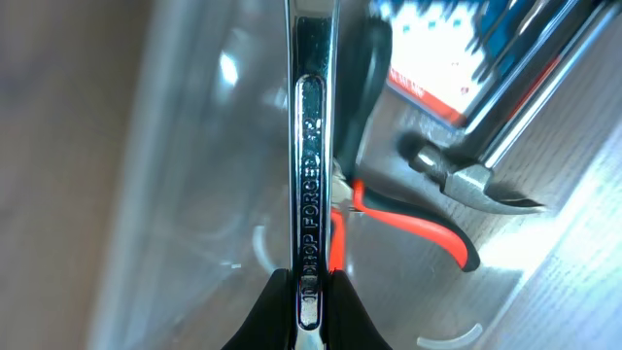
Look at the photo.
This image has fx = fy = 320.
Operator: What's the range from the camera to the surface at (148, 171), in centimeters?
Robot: 21.4 centimeters
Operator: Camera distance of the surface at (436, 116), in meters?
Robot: 0.160 meters
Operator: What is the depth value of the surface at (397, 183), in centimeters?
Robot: 17.8 centimeters
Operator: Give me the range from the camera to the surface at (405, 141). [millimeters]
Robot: 173 millimeters
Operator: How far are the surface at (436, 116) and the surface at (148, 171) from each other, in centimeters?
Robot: 18.5 centimeters
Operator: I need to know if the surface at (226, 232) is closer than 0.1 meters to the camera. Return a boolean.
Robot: false
